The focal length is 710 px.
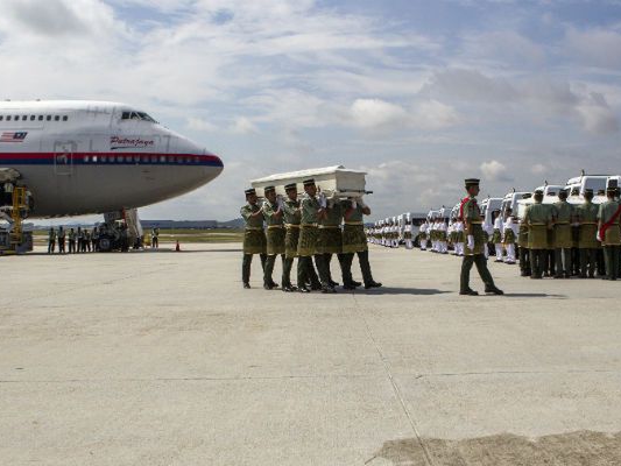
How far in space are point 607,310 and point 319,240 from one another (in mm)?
4683

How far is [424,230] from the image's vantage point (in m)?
36.7

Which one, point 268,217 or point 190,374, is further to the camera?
point 268,217

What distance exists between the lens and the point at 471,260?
34.7ft

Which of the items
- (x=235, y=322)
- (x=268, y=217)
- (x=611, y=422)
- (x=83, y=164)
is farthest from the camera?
(x=83, y=164)

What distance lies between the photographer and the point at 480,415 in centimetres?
396

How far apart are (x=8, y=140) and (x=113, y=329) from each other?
2393cm

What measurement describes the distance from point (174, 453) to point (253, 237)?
9346 mm

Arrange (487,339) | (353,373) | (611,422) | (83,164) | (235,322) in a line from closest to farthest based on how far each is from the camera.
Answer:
1. (611,422)
2. (353,373)
3. (487,339)
4. (235,322)
5. (83,164)

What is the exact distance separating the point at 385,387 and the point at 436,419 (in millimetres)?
819

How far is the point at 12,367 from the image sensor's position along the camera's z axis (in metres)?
5.52

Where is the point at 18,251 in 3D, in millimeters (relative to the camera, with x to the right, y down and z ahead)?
(-12262, 758, 30184)

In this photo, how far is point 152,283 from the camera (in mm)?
13593

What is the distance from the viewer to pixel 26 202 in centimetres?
2903

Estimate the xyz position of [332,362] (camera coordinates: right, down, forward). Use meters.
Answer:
(0.17, 1.01, 5.53)

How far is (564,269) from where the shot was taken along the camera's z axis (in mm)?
15206

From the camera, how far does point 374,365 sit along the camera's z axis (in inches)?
213

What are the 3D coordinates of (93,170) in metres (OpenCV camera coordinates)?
(-8.64, -2.49, 28.65)

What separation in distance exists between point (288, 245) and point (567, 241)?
591 centimetres

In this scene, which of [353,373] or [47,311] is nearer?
[353,373]

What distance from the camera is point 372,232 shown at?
72840 mm

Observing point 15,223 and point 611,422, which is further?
point 15,223

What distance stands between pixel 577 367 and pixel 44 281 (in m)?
11.9
